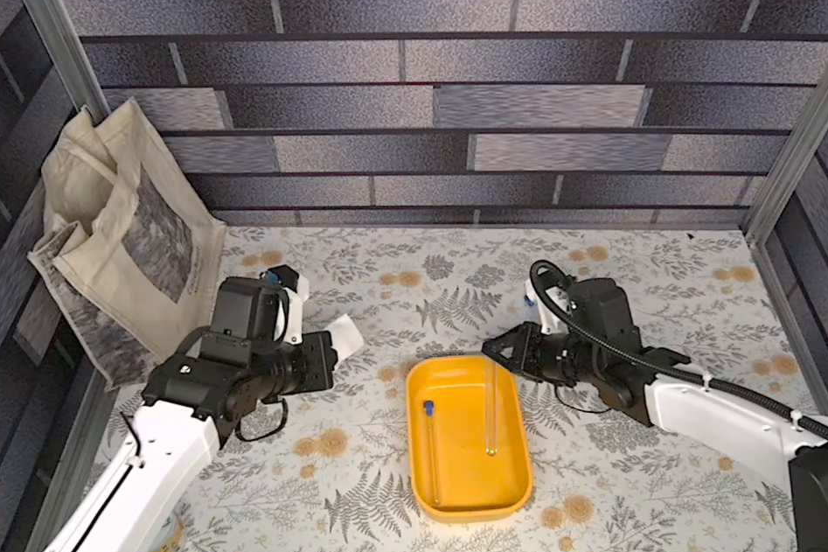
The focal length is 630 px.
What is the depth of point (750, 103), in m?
1.073
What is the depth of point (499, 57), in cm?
101.1
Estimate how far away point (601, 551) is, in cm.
85.4
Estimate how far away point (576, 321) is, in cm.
73.5
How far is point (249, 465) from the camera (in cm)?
93.2
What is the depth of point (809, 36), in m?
0.972
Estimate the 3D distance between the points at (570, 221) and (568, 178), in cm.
10.3
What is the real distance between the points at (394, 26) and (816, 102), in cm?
69.7
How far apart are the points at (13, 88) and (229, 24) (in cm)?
31.0
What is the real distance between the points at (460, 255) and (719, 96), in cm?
51.6
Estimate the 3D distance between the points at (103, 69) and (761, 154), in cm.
113.5
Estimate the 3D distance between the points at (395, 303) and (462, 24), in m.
0.469
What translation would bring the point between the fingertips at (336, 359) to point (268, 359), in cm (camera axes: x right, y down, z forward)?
-4.9, -1.7, -15.4
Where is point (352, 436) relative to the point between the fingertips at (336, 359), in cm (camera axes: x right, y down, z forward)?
0.5, 13.5, 15.0
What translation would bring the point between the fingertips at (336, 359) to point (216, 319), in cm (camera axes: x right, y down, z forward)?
-8.7, -6.1, -20.7
